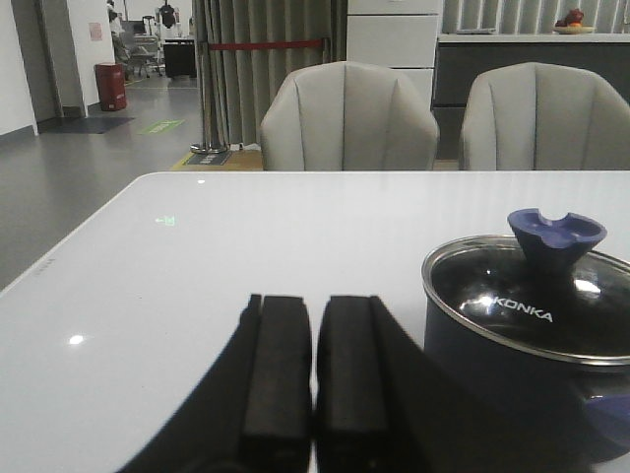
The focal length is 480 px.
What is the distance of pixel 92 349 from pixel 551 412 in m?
0.367

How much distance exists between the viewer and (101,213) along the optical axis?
28.68 inches

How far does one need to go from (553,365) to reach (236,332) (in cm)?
25.0

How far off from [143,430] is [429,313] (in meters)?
0.226

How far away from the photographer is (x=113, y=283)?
53.7cm

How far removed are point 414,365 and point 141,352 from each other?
1.294ft

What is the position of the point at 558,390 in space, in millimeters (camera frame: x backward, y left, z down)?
(-288, -144, 104)

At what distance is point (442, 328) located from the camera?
350 millimetres

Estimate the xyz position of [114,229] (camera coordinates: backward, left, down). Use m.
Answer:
(-0.677, 0.281, 0.020)

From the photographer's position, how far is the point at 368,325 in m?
0.099

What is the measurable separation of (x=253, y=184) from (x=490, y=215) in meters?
0.395

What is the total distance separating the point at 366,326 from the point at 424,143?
122.4cm

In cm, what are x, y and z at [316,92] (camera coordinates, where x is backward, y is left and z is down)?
(-134.5, -0.2, -34.1)

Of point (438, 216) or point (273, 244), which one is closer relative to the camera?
point (273, 244)

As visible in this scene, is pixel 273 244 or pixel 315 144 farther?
pixel 315 144

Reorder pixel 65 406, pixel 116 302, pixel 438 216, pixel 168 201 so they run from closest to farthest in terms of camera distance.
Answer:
1. pixel 65 406
2. pixel 116 302
3. pixel 438 216
4. pixel 168 201

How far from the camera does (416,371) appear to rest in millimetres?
82

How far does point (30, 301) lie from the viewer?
505 millimetres

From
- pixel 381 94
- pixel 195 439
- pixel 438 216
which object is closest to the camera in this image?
pixel 195 439

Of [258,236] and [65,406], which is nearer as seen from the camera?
[65,406]

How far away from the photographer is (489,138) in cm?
128.4

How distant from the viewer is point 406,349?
0.088 metres

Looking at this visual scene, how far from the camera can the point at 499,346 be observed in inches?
11.84
